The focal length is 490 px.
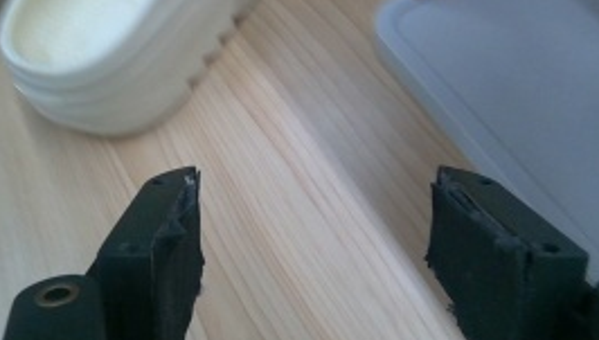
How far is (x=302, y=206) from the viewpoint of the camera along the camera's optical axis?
0.221 metres

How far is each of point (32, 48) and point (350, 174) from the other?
0.565 ft

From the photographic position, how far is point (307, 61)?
25.7 centimetres

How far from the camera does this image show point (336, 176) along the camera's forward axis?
227 millimetres

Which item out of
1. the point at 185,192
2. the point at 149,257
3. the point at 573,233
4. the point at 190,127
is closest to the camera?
the point at 149,257

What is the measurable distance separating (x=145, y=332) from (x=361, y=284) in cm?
14.2

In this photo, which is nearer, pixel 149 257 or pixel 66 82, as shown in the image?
pixel 149 257

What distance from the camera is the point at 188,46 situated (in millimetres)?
241

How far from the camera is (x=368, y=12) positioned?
0.882 ft

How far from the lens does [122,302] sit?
0.071 meters

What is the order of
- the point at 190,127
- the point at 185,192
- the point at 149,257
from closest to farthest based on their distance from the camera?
1. the point at 149,257
2. the point at 185,192
3. the point at 190,127

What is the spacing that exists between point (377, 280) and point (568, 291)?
0.133 m

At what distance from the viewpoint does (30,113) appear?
0.843 feet

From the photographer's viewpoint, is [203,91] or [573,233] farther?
[203,91]

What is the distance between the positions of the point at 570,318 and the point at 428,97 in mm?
171

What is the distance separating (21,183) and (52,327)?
0.208m

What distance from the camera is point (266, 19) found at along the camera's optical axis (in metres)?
0.273

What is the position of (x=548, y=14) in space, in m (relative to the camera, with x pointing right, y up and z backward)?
(0.124, 0.078, -0.250)

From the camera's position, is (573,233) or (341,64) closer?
(573,233)

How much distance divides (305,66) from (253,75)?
27 mm

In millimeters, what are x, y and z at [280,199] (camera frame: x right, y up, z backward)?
(-9, -13, -224)

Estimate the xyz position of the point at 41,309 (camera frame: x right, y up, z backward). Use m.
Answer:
(-0.035, -0.019, -0.064)

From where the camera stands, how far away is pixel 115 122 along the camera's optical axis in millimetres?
236
